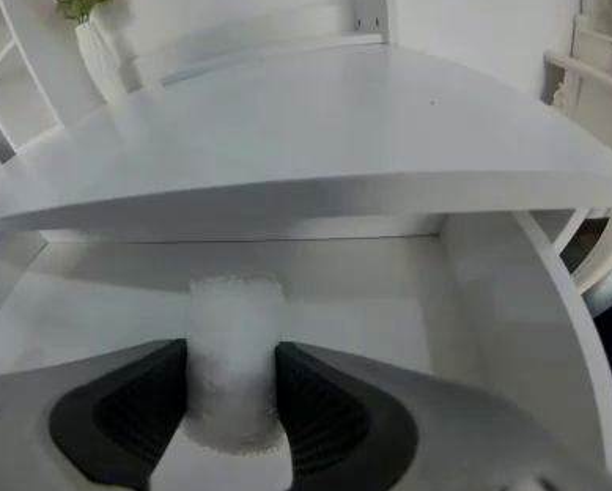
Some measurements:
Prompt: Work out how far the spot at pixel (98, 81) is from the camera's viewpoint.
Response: 35.7 cm

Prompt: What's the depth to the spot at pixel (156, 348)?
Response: 7.8 cm

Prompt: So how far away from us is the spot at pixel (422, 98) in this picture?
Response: 11.3 cm

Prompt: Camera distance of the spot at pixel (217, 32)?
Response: 41.8 cm

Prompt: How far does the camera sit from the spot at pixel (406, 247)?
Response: 21.0 cm

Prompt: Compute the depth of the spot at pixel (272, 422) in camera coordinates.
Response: 8.9 cm

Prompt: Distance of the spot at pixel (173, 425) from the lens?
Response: 7.6 cm

